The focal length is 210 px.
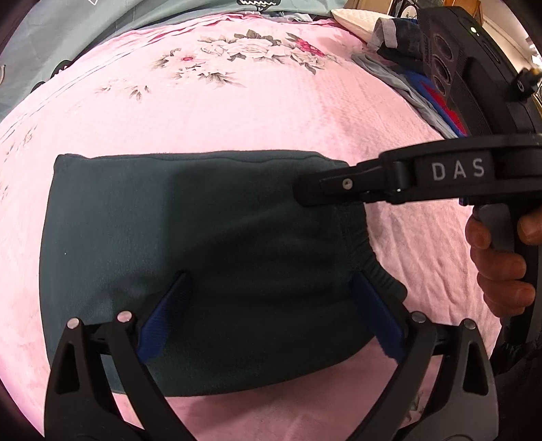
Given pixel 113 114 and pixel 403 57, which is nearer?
pixel 113 114

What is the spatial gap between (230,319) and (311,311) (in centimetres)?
4.5

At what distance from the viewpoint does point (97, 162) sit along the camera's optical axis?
11.2 cm

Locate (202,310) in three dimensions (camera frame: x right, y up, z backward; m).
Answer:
(-0.037, -0.048, -0.101)

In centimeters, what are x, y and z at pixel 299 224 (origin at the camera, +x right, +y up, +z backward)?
(1.6, -0.2, -11.7)

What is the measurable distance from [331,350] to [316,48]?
49.0cm

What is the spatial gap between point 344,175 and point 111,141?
21.5cm

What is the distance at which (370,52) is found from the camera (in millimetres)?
384

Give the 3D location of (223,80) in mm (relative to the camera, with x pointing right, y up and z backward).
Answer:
(-59, 173, -214)

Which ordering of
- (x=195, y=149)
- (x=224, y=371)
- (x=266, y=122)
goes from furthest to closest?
(x=266, y=122)
(x=195, y=149)
(x=224, y=371)

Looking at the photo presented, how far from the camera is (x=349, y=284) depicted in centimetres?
11.2

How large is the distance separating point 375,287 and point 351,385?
7.8 centimetres

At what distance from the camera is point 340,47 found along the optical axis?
38.5 centimetres

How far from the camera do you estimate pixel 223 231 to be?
11.1cm

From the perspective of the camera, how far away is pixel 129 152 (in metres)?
0.155

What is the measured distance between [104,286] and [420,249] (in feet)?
0.790

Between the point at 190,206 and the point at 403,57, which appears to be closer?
the point at 190,206

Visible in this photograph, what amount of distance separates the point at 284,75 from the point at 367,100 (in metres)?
0.130

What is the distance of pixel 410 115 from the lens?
27.5 cm

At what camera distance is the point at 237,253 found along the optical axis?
110mm

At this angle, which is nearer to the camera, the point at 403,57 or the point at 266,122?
the point at 266,122

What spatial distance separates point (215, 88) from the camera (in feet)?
0.674

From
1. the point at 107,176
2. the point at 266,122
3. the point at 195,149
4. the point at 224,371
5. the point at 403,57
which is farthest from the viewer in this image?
the point at 403,57
